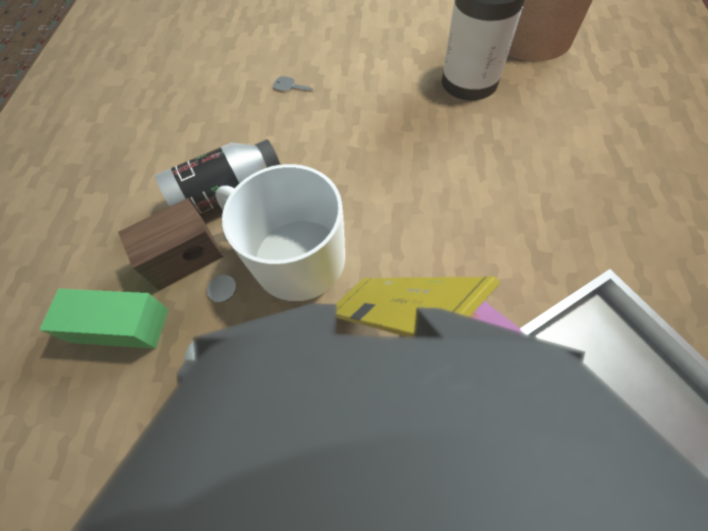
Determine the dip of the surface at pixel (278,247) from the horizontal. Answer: Approximately 0°
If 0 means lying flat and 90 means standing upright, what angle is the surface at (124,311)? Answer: Approximately 0°
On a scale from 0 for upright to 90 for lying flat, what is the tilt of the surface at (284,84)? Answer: Approximately 90°
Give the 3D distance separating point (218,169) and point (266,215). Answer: Approximately 2.4 inches
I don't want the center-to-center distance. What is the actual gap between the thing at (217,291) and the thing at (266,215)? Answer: Approximately 0.7 inches
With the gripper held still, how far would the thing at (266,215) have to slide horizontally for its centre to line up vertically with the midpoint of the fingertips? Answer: Approximately 5.7 inches
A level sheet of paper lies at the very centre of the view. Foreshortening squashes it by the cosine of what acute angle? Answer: Approximately 28°
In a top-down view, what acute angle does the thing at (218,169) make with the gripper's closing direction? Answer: Approximately 31°
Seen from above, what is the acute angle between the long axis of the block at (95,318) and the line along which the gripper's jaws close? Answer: Approximately 3°
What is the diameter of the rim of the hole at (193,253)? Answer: Approximately 0.7 inches
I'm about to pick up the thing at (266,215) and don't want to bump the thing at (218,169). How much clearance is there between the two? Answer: Approximately 0.7 inches
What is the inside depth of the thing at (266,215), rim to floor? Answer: Approximately 2.8 inches
